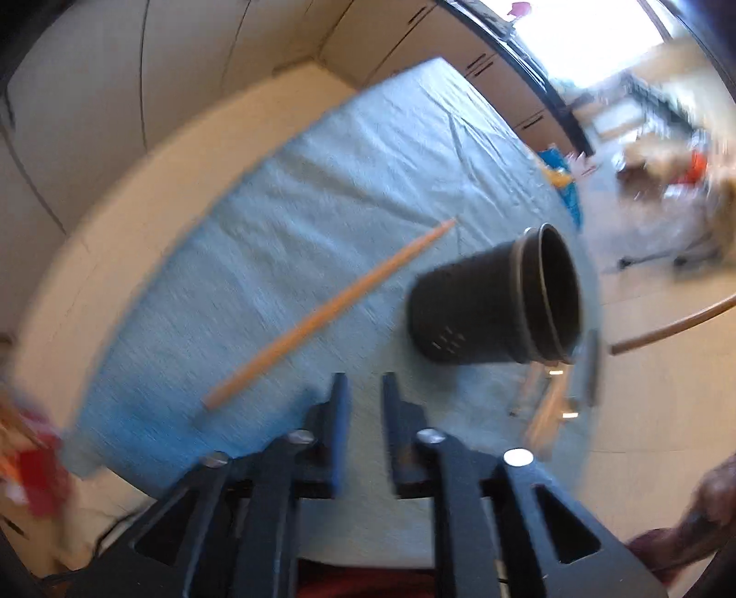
Prompt: distance from camera to the blue cloth seen at column 368, row 161? Reply in plain English.
Response: Looks like 0.22 m.

Prompt: distance from camera to the surface at column 201, row 188? Reply in plain English.
Response: Looks like 0.78 m.

Prompt: distance from camera to the surface at column 488, row 437? Reply in plain English.
Response: Looks like 0.23 m.

Prompt: distance from camera to the surface at column 426, row 242? Reply in plain English.
Response: Looks like 0.23 m.

Prompt: distance from camera to the surface at column 537, row 257? Reply in plain English.
Response: Looks like 0.11 m.

Prompt: distance from camera to the surface at column 182, row 163? Reply in plain English.
Response: Looks like 0.75 m.

Prompt: I want to know how far the surface at column 335, row 441 is from the camera. Reply in plain English.
Response: Estimated at 0.08 m.

